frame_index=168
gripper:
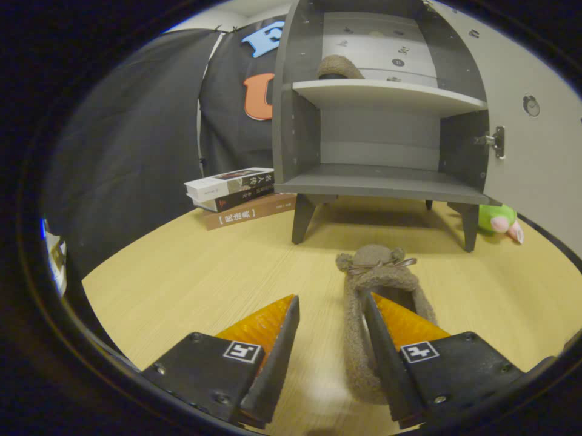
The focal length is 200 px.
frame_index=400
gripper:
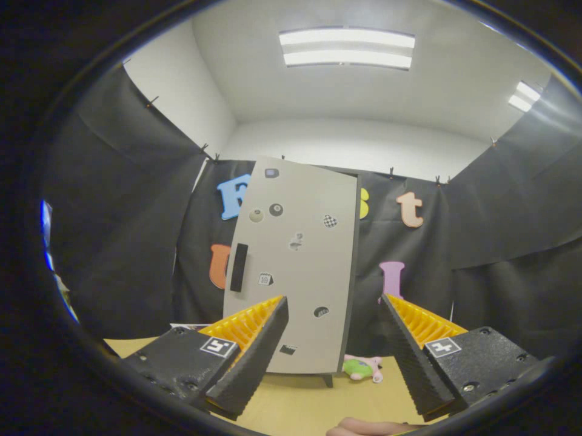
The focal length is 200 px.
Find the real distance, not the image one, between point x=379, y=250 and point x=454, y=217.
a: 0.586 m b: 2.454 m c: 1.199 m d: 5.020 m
a
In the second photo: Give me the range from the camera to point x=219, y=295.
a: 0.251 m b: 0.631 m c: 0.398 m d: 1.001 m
d
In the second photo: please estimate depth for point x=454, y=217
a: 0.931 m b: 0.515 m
a
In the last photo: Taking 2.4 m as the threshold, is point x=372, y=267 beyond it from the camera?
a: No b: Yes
a
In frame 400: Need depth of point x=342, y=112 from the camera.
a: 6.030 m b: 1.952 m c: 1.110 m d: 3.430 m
b
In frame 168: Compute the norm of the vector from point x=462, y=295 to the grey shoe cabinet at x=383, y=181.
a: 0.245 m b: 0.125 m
a
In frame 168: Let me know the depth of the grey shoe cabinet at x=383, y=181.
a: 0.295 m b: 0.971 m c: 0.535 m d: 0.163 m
a
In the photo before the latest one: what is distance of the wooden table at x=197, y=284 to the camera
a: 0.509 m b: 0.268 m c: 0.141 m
b
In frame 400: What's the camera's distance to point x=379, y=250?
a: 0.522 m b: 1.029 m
b
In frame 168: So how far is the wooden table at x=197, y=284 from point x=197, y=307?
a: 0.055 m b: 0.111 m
a
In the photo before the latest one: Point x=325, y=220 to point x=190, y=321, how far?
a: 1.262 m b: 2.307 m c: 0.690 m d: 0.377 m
d
